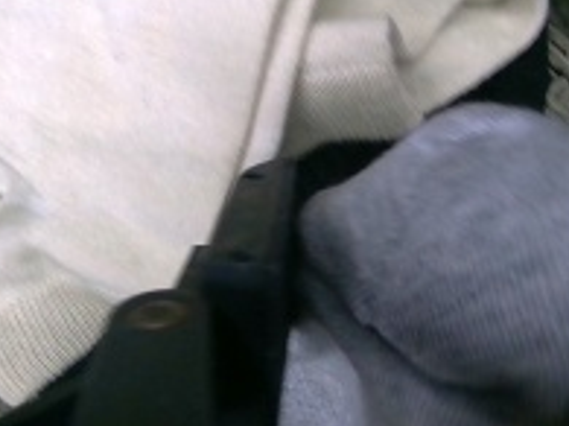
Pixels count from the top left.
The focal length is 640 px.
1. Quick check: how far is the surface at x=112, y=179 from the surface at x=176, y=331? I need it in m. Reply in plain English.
Around 0.063 m.
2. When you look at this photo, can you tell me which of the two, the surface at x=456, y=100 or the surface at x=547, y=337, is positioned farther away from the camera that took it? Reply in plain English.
It would be the surface at x=456, y=100.
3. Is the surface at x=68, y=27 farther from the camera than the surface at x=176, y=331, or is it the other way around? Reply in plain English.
The surface at x=68, y=27 is more distant.
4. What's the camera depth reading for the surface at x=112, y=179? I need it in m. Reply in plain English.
0.124 m from the camera.
